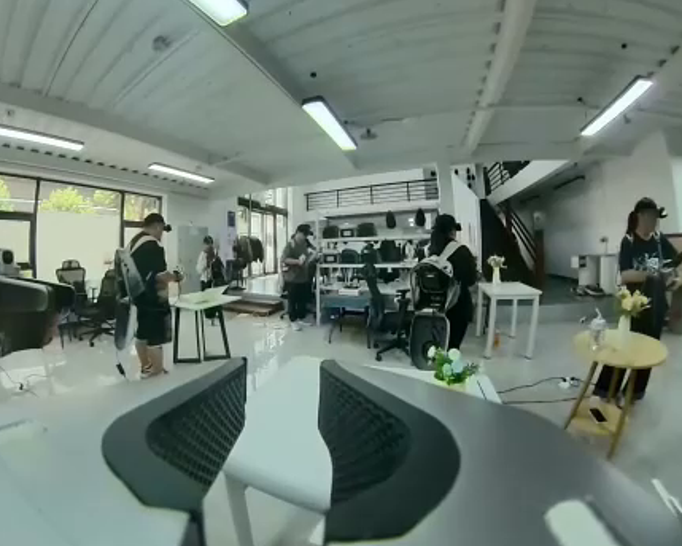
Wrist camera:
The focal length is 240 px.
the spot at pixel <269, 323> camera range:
3.9 metres.
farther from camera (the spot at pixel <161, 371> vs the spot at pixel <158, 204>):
The spot at pixel <158, 204>.
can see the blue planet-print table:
No.
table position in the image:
<487, 392>
